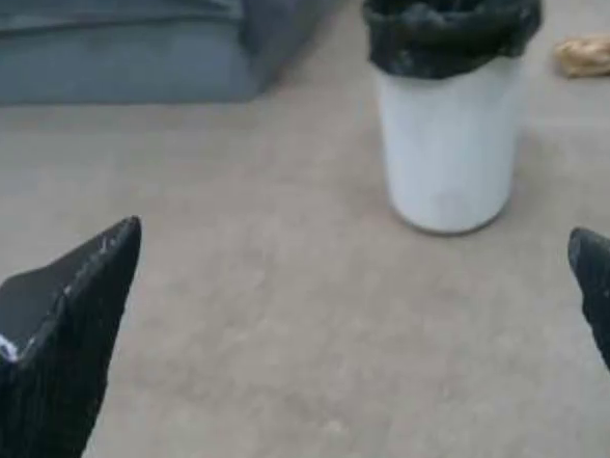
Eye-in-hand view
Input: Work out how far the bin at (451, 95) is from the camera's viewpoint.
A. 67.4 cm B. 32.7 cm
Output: A. 67.4 cm
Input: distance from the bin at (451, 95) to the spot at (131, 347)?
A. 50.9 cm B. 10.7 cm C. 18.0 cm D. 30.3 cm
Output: A. 50.9 cm
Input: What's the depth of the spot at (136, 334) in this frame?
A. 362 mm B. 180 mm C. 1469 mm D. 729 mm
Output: D. 729 mm
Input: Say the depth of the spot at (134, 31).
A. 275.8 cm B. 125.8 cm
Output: B. 125.8 cm
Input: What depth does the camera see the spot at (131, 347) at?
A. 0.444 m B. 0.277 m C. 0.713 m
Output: C. 0.713 m
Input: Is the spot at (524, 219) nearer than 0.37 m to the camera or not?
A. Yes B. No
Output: B. No
